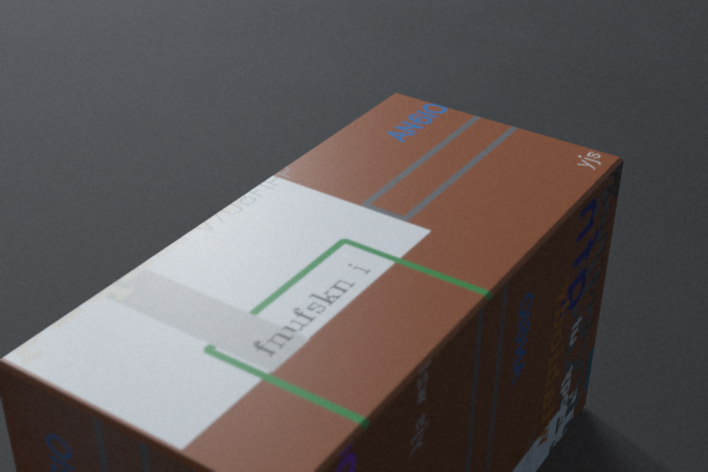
Q: Which one is more distant from the lens: the spot at (427, 156) or the spot at (383, 300)?
A: spot at (427, 156)
Q: Which one is more distant from the lens: the spot at (135, 434) or the spot at (605, 351)?
A: spot at (605, 351)
Q: Which one is more distant from the lens: the spot at (538, 431) or the spot at (280, 434)?
A: spot at (538, 431)
Q: What's the distance from my viewpoint to the spot at (32, 381) (mm)? Number only.
A: 178
